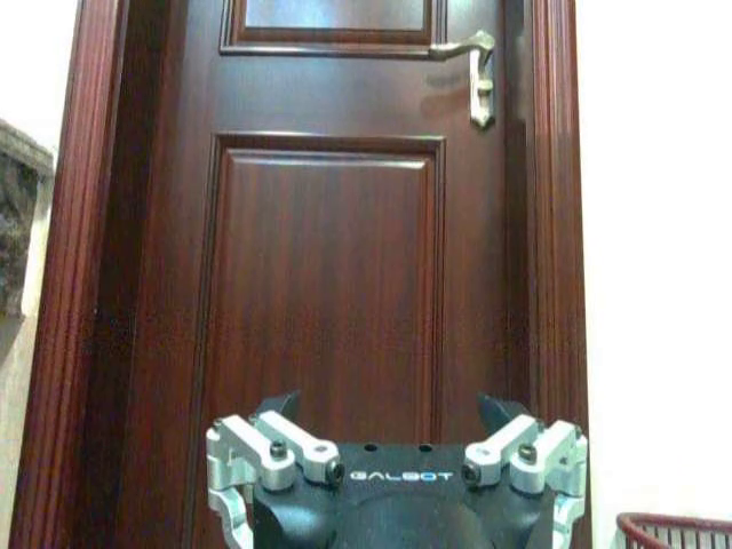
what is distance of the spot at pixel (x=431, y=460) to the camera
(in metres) It's 0.129 metres away.
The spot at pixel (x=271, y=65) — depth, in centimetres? Estimated at 73.8 centimetres.
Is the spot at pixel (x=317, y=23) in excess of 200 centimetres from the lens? no
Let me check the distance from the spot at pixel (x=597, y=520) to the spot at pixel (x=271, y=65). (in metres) Somewhere around 0.805 metres.
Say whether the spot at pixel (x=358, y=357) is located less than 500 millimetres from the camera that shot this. no
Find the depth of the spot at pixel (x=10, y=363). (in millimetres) Roughly 584 millimetres from the viewpoint.
